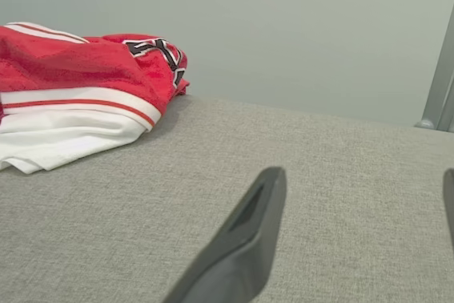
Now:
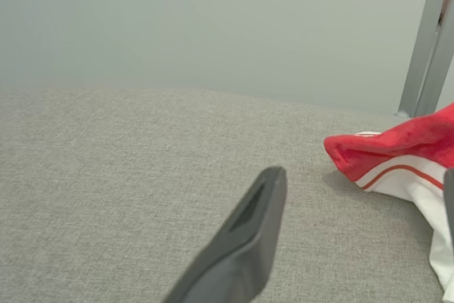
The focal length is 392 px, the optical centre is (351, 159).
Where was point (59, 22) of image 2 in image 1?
[72, 25]
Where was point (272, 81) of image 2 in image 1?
[289, 87]
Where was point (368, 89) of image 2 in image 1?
[390, 96]
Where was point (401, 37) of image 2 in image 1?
[426, 41]
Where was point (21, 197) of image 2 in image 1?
[2, 227]
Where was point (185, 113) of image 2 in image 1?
[193, 126]
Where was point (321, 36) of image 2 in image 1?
[341, 40]
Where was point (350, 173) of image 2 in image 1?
moved
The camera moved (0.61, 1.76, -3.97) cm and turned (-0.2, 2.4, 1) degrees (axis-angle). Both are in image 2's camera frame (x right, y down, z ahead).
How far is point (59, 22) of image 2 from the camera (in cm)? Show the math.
Same point in image 1: (72, 25)
Lens distortion: too large to triangulate
Depth by eye: about 66.9 cm
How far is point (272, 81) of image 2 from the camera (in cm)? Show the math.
Same point in image 1: (289, 87)
Lens distortion: small
With the camera's turn undone = (289, 87) rotated by (0.2, -2.4, -1) degrees = (271, 86)
Parallax in y = 86 - 81 = 5 px, too small to triangulate
Depth by eye: about 74.3 cm
